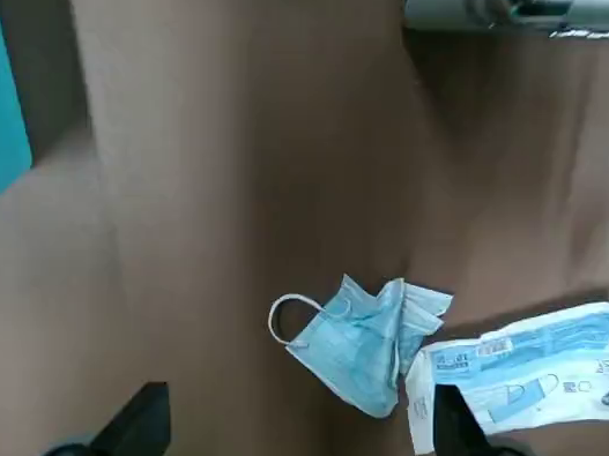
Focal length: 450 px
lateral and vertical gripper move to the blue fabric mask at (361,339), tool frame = right 3.2cm, down 5.1cm
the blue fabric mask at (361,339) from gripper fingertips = 20.9cm
